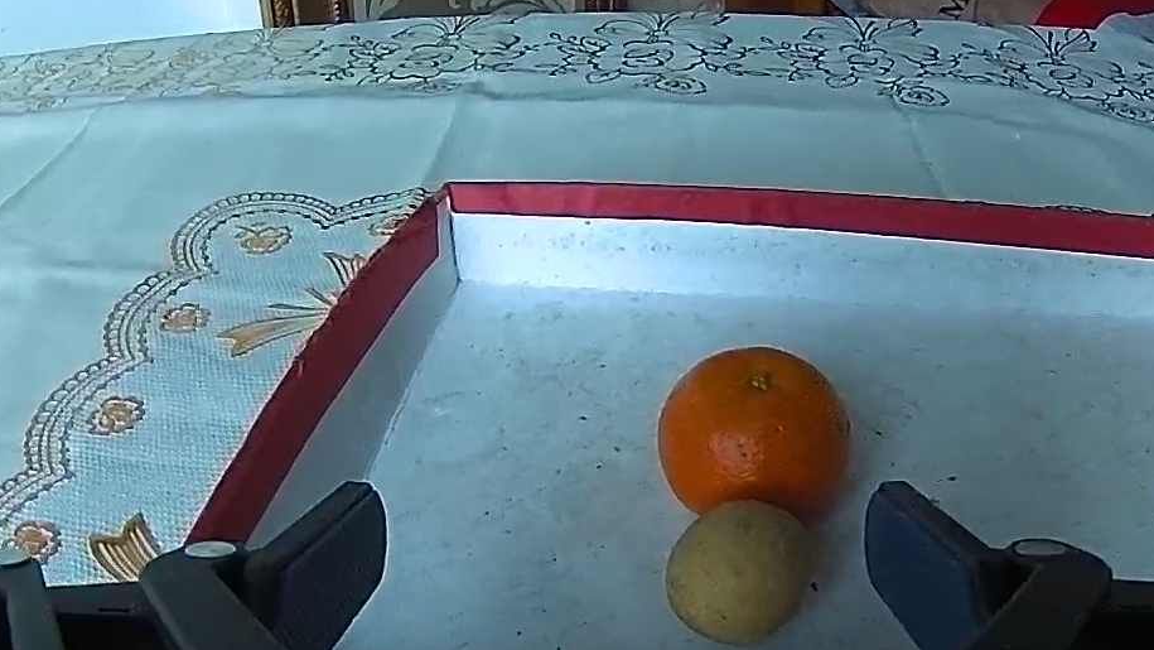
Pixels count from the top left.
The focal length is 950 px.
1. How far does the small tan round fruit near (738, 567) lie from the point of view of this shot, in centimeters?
17.2 centimeters
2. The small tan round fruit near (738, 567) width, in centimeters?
2.7 centimeters
